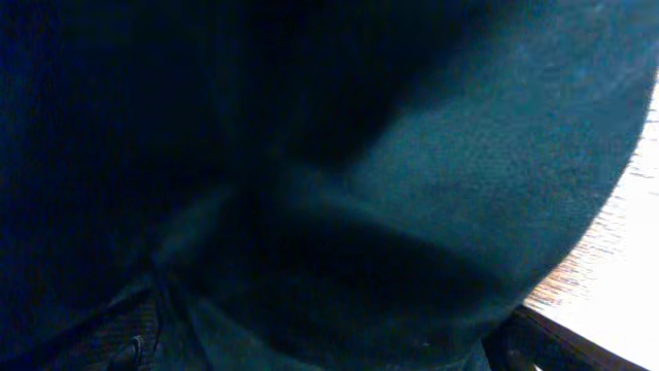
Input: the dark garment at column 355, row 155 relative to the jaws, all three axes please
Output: 0.008 m right, 0.042 m up, 0.009 m forward
